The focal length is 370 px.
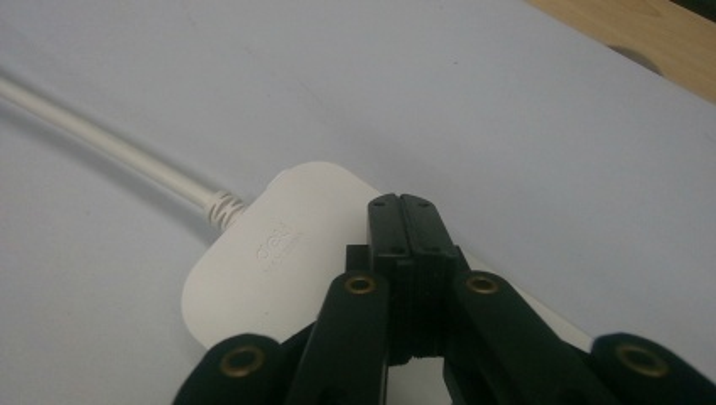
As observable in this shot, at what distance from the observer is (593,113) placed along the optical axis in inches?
6.58

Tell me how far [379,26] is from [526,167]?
101mm

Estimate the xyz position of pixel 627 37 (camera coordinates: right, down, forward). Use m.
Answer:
(0.142, -0.087, 0.190)

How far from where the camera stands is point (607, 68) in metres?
0.178

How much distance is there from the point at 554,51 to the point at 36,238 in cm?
24.2

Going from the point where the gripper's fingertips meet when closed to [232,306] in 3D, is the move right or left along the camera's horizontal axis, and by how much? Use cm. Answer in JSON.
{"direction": "left", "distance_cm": 4.3}

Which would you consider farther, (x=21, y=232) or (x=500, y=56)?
(x=500, y=56)

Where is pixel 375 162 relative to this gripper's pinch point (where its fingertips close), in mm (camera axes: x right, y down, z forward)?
(-1, -25, 42)

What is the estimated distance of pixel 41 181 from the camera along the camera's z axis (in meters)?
0.147

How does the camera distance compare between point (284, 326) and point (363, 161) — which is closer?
point (284, 326)

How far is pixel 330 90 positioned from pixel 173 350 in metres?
0.122

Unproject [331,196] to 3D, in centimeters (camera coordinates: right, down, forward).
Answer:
(-0.8, -0.2, 11.3)

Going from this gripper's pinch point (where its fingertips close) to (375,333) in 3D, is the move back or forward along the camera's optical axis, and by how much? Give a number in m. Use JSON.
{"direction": "back", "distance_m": 0.052}

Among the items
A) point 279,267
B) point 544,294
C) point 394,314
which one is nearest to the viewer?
point 394,314

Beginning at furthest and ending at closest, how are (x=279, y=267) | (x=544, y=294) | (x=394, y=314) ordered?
1. (x=544, y=294)
2. (x=279, y=267)
3. (x=394, y=314)

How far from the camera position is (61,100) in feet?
0.531

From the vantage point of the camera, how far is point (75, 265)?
13.4 centimetres

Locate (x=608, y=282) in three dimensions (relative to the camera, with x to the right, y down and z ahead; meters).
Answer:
(0.096, 0.030, 0.138)

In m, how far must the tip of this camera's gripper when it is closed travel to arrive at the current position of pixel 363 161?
0.050

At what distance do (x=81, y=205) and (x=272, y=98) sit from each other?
88mm

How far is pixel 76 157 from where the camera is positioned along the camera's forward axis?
15.1cm

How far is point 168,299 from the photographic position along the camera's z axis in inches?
5.12

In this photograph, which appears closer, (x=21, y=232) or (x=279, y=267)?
(x=279, y=267)

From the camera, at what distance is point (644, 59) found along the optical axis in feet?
0.602

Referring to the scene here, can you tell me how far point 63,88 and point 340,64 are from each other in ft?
0.414

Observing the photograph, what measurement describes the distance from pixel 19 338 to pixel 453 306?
14.6 centimetres

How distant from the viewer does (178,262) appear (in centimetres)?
13.5
